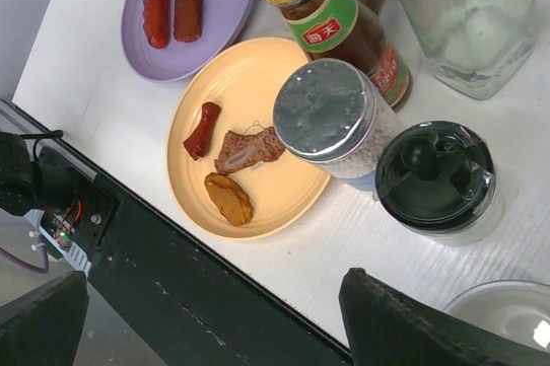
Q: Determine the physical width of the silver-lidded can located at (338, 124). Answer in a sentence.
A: The real width of the silver-lidded can located at (338, 124) is roughly 0.071 m.
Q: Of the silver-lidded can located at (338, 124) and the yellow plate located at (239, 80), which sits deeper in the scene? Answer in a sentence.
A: Comparing how far the silver-lidded can located at (338, 124) and the yellow plate located at (239, 80) are from the camera, the farther is the yellow plate.
